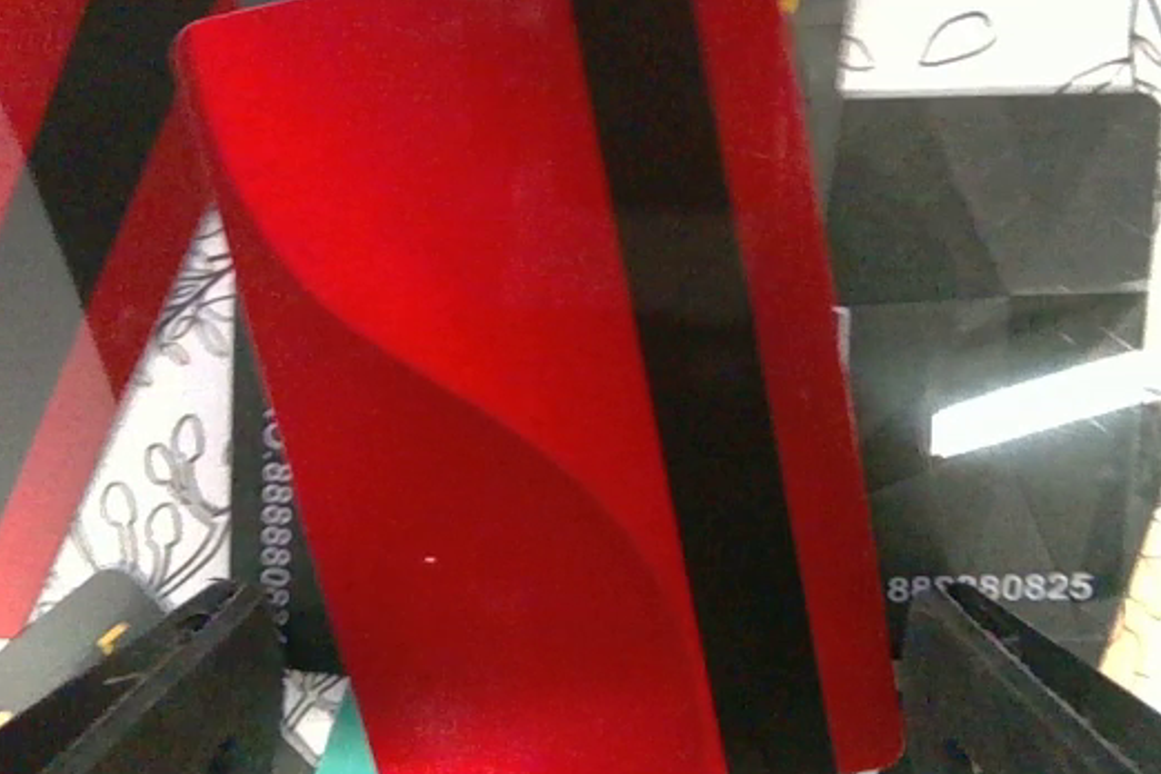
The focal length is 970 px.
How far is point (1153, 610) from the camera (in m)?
0.10
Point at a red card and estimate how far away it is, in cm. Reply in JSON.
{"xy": [505, 123], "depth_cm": 8.4}
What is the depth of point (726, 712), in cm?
9.3
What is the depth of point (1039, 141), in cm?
8.8
